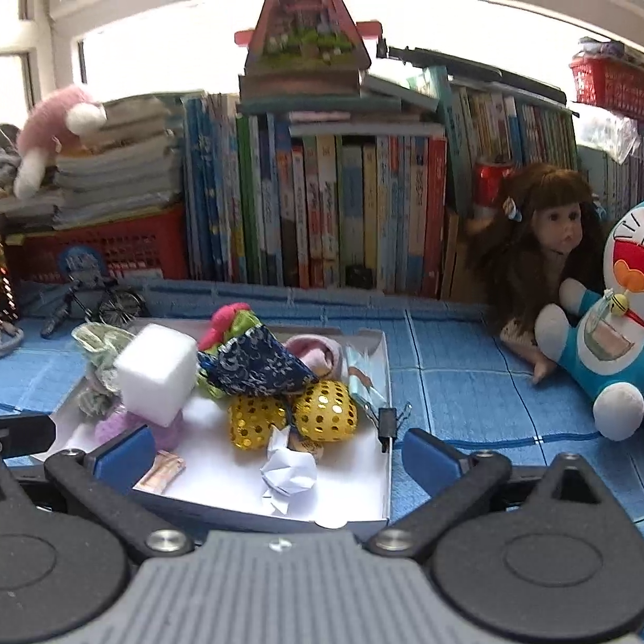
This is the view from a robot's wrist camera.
If the photo were rotated 180 degrees, which side of the white sponge block at x=156, y=367 would the long-haired doll at x=544, y=235 be on, right or left? Answer: left
Drawing a vertical line through the white sponge block at x=156, y=367, how many of the long-haired doll at x=544, y=235 and the white sponge block at x=156, y=367 lie strictly to its right in the picture: one or none? Answer: one
If this photo were printed across a two-page spread, which page would the box at x=221, y=489 be on, right or left? Answer: left
Which has less clearance from the photo's top edge, the long-haired doll at x=544, y=235 or the white sponge block at x=156, y=367? Answer: the long-haired doll
